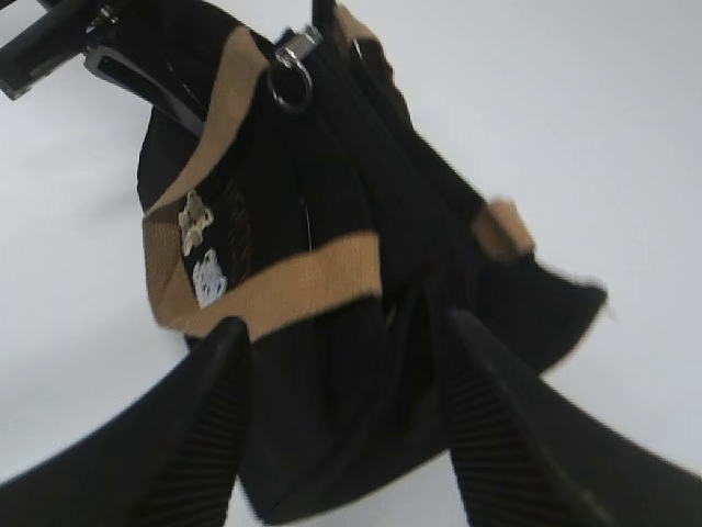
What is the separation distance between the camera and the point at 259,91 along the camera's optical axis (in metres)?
0.259

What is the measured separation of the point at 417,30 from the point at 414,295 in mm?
417

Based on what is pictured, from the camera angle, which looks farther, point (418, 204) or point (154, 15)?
point (154, 15)

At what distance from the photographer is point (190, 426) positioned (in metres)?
0.077

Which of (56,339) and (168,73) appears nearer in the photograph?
(168,73)

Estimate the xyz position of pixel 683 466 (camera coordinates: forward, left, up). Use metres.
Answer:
(0.377, -0.230, -0.155)

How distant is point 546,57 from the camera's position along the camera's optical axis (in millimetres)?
574

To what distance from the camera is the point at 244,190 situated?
0.286 meters

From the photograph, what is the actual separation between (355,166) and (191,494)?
173 mm

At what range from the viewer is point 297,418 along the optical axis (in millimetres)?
236

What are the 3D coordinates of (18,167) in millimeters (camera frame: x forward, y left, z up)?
(388, 240, 54)

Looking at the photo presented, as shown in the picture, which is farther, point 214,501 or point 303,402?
point 303,402

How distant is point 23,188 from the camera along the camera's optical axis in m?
0.381

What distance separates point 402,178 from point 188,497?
0.169 m

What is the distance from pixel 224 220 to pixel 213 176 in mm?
25

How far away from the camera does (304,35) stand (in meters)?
0.233

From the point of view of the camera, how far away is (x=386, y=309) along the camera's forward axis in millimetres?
221
